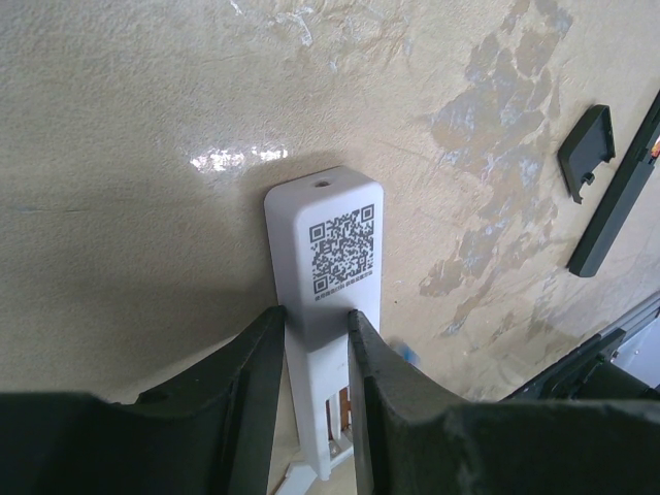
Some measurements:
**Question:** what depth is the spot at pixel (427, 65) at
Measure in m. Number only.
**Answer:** 0.142

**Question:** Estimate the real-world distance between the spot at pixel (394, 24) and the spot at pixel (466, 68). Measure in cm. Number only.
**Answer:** 4.2

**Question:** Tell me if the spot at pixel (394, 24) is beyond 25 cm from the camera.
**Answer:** No

